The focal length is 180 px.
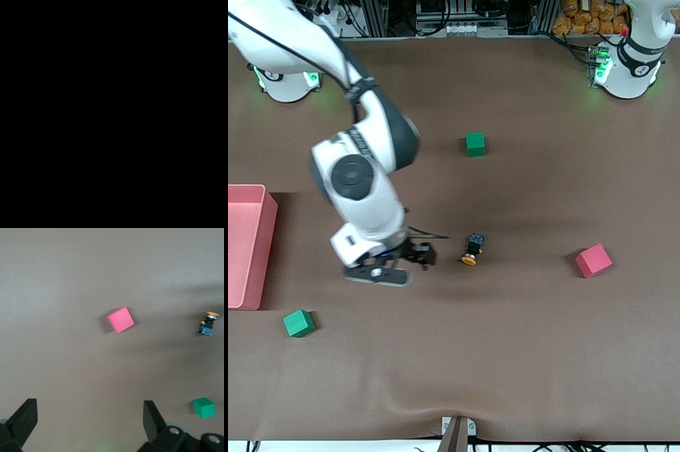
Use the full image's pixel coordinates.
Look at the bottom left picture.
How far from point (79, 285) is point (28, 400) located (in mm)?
485

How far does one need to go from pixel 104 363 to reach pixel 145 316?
8.35 inches

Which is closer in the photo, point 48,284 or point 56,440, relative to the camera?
point 48,284

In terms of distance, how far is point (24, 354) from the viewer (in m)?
0.591

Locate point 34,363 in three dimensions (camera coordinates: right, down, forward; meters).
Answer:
(-0.263, 0.080, 0.601)

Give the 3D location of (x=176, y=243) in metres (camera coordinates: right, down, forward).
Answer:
(0.205, -0.311, 0.591)

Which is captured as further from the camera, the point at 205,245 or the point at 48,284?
the point at 205,245

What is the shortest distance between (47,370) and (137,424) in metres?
0.399

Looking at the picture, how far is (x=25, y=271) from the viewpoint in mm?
546

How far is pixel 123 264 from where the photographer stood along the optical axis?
582 mm

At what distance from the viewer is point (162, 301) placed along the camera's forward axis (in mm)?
621

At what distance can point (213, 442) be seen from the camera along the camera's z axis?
95 mm

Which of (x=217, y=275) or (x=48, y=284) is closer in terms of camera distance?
(x=48, y=284)

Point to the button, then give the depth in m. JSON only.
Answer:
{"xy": [207, 324], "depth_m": 0.628}

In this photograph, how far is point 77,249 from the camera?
0.555 meters

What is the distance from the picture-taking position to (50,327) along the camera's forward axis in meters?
0.586

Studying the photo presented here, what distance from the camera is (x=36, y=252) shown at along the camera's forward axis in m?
0.541

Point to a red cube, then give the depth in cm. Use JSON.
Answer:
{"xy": [119, 320], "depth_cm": 55.2}

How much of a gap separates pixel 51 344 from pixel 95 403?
265mm
